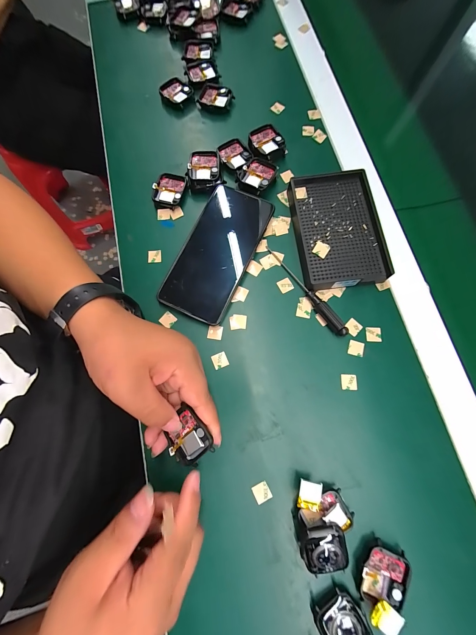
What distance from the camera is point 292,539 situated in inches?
9.08

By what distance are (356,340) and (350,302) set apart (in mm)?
44

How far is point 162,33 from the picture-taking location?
39.6 cm

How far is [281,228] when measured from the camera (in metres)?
0.311

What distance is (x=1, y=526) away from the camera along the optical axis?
0.605ft

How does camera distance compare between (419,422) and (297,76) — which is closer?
(419,422)

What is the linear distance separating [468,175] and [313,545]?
1.244m

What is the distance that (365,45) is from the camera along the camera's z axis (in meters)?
0.659

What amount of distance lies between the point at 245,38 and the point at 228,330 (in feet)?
1.501

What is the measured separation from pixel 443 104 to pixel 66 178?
4.677 ft

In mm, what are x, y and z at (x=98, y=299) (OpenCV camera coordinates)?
(-121, -15, 219)

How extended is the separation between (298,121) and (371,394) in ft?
1.185

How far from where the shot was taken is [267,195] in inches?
11.92

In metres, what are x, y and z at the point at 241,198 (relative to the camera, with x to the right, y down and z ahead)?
(0.004, -0.142, 0.305)

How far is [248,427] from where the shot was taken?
0.843ft

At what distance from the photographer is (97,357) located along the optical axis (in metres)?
0.193

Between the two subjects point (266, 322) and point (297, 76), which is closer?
point (266, 322)

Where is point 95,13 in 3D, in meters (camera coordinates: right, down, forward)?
(-0.241, -0.515, 0.430)

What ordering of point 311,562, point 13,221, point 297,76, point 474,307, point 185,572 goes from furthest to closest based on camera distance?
1. point 474,307
2. point 297,76
3. point 13,221
4. point 311,562
5. point 185,572

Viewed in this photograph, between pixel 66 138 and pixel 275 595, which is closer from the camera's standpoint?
pixel 275 595

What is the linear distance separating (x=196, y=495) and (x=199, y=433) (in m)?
0.044

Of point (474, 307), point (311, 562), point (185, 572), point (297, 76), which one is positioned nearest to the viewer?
point (185, 572)

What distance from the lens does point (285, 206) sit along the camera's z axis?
318 mm
